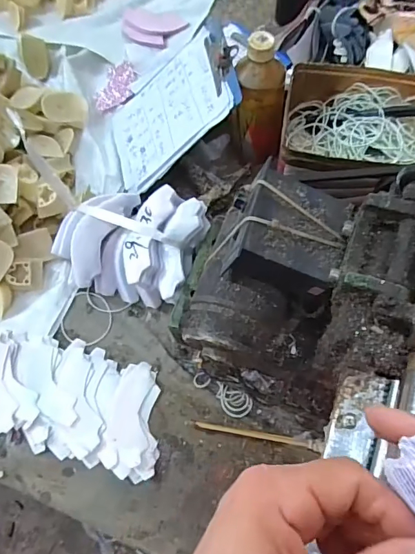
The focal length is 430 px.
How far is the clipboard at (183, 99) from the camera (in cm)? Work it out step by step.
Endpoints: (121, 176), (233, 68)
Real span ≈ 21.1 cm
Apparent span = √((233 - 121)² + (176 - 68)²) = 156 px
Depth = focal length × real span / apparent span = 430 × 21.1 / 156 = 58.2 cm
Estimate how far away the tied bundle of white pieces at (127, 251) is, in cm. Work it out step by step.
Endpoints: (55, 238), (203, 238)
Real span ≈ 18.4 cm
Apparent span = 203 - 55 = 148 px
Depth = focal length × real span / apparent span = 430 × 18.4 / 148 = 53.5 cm
